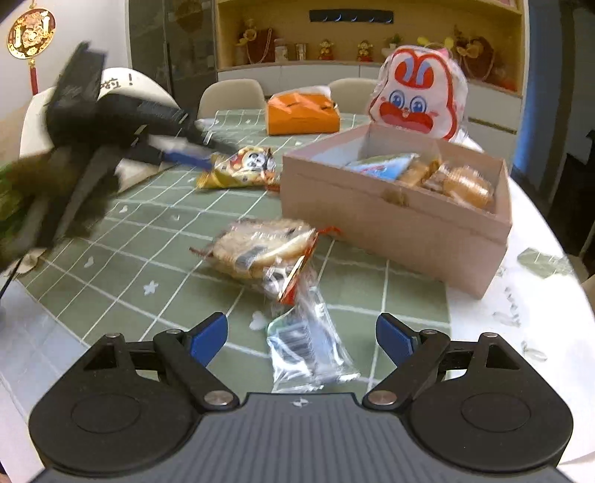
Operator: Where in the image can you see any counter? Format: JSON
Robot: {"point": [111, 260]}
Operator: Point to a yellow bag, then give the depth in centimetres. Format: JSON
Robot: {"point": [240, 167], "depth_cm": 34}
